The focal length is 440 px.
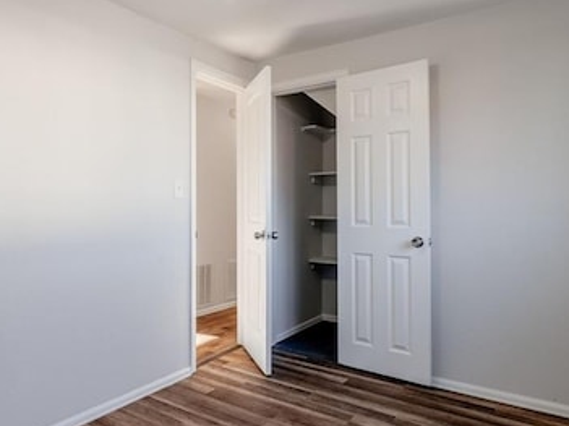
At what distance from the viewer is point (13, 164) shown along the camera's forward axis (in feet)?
6.54

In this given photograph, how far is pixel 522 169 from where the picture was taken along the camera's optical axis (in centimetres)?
274

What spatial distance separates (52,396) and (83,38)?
1949 mm

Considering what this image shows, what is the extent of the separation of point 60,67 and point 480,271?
2.75 m

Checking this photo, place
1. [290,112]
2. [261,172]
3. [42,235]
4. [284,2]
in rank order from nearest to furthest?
1. [42,235]
2. [284,2]
3. [261,172]
4. [290,112]

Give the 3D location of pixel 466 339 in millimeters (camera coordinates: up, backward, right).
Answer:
(-804, -2922, 1136)

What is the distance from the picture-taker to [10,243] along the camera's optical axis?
6.49ft

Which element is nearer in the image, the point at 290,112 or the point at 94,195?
the point at 94,195

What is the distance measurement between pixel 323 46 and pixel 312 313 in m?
2.47

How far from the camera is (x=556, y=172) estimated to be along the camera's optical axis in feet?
8.67

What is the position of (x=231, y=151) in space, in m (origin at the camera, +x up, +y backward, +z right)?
(0.73, -5.11, -0.66)

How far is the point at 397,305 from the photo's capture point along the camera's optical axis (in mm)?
3057

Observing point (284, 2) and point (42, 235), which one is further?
point (284, 2)

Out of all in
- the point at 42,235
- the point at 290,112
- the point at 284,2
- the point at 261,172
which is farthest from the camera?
the point at 290,112

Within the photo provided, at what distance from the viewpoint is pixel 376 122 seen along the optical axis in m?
3.09

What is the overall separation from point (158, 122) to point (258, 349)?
1.76 metres

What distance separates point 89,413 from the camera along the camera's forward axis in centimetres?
235

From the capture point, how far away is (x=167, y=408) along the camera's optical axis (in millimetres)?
2537

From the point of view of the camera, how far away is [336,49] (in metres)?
3.35

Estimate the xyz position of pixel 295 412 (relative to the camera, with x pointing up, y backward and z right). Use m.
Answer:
(-1.15, -2.55, 0.05)

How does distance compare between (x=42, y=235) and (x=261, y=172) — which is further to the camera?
(x=261, y=172)

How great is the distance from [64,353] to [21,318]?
33cm

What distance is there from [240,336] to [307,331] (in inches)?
29.2
